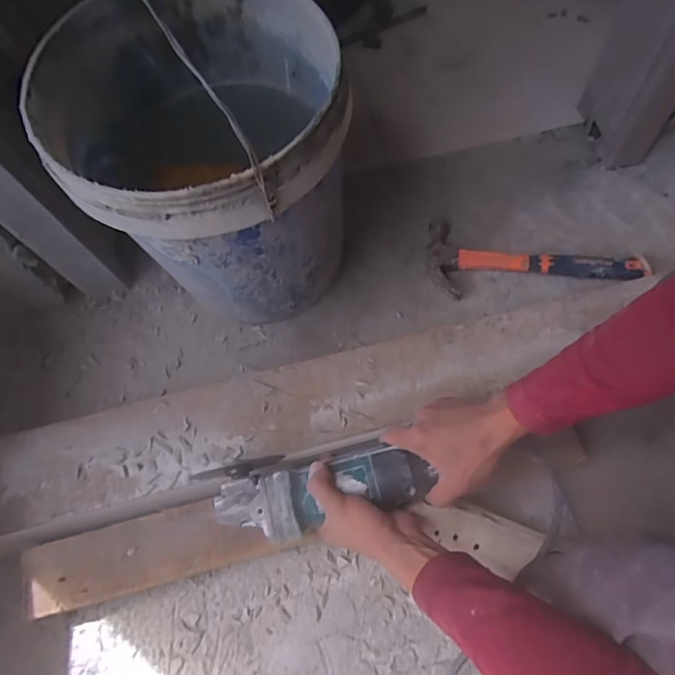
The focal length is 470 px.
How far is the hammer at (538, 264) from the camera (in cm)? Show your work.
Opposite edges: (428, 232), (651, 274)
True size parallel to the image plane ≈ 35.1 cm
Size in the image = √((651 - 428)² + (274 - 232)²) = 227 px
Distance = focal length · true size / size in the image = 470 · 35.1 / 227 = 72.7 cm
